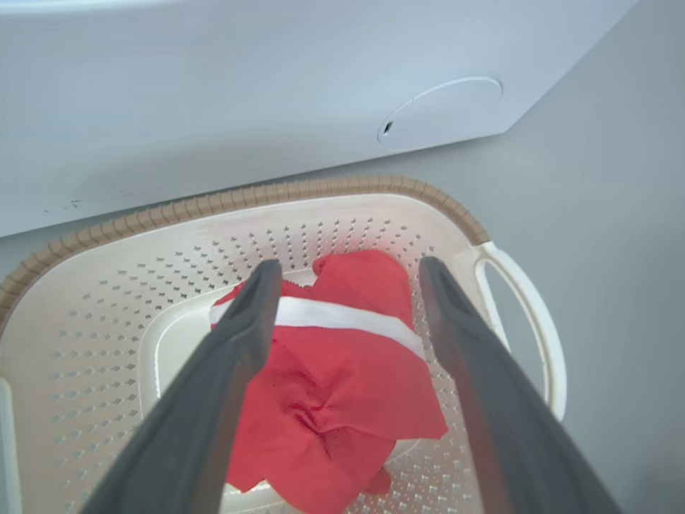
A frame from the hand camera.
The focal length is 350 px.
What's the range from the camera to the basket at pixel column 191, row 208? Measure in centimetres. Approx. 21.7 cm
If I'm looking through this camera, how far away is point column 680, row 195? Measure in centimetres. Approx. 40.5 cm
Who is nearer to the camera, point column 252, row 199 or point column 274, row 227? Point column 252, row 199
